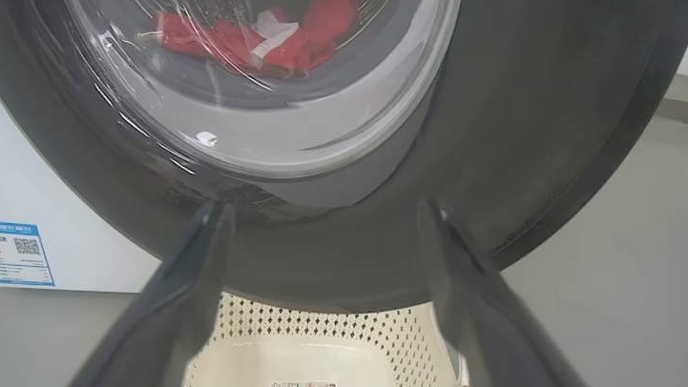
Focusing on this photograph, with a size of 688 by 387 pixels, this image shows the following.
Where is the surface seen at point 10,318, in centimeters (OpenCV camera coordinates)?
(-41.6, 15.8, 57.6)

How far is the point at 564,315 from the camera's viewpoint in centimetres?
74.9

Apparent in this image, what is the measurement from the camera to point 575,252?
86.6cm

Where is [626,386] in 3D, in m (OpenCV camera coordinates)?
(0.381, 0.260, 0.671)

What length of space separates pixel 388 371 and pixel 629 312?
1.417 ft

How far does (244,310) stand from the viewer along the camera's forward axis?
59.0cm

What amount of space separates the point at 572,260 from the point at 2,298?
0.877 metres

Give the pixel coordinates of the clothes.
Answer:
[325, 23]

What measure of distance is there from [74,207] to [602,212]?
3.090 feet

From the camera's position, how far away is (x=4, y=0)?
13.02 inches

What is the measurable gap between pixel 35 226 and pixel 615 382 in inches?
30.23

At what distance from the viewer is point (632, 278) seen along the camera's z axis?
83.9 cm

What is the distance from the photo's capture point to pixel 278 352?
1.999 feet

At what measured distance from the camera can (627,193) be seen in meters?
1.042

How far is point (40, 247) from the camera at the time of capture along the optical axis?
1.784 ft
